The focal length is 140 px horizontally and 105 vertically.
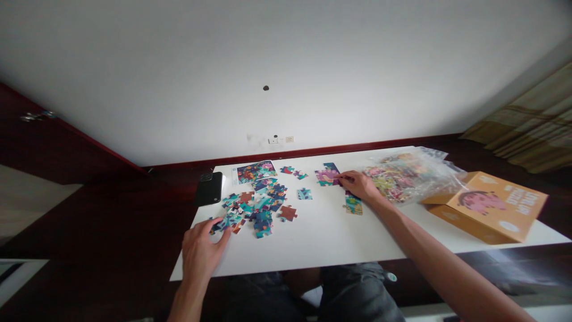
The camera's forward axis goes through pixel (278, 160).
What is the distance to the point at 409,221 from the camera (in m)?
0.325

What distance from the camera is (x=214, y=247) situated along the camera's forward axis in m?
0.306

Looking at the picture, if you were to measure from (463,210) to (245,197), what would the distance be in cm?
57.0

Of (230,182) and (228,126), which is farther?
(228,126)

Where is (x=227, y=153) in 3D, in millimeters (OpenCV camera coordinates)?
(-584, -104, 1587)

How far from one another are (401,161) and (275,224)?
51.4cm

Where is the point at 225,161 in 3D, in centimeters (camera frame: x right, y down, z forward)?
(-64.2, 1.6, 166.9)

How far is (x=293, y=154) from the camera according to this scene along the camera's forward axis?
64.72 inches

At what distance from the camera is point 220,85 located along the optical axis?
130.6 cm

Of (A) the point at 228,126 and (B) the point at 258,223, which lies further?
(A) the point at 228,126

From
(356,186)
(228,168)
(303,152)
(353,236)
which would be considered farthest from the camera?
(303,152)

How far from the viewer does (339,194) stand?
1.476 feet

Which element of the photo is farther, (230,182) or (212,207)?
(230,182)

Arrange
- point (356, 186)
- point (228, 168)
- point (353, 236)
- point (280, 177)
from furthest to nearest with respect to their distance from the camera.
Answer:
point (228, 168) > point (280, 177) > point (356, 186) > point (353, 236)

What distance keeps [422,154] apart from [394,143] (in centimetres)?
146.6

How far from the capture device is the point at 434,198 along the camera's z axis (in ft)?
1.237

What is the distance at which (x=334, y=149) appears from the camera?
156.1 cm

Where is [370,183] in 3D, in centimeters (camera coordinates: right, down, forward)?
(27.9, 9.3, 41.8)

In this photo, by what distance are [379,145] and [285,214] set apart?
173.1 cm

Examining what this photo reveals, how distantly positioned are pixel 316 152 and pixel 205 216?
4.724 ft

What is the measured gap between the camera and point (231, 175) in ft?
1.887

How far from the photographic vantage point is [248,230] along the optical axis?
385 millimetres

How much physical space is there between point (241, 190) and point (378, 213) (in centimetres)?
42.9
